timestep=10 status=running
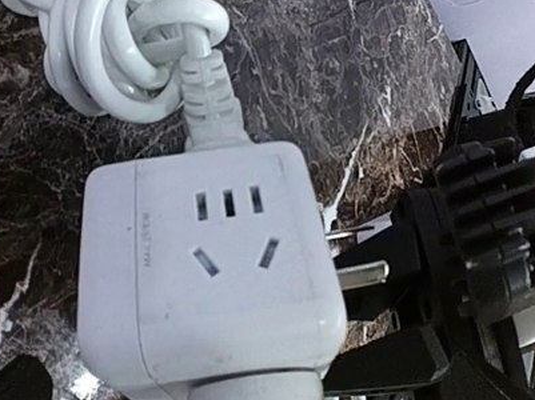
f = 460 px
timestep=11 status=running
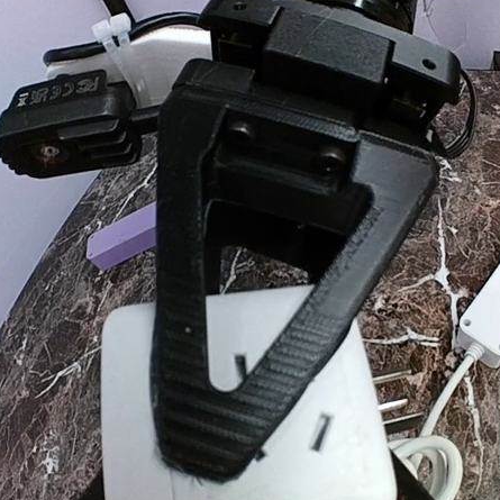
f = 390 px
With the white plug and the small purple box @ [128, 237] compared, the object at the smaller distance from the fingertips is the white plug.
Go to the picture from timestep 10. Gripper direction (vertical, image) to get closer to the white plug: up.
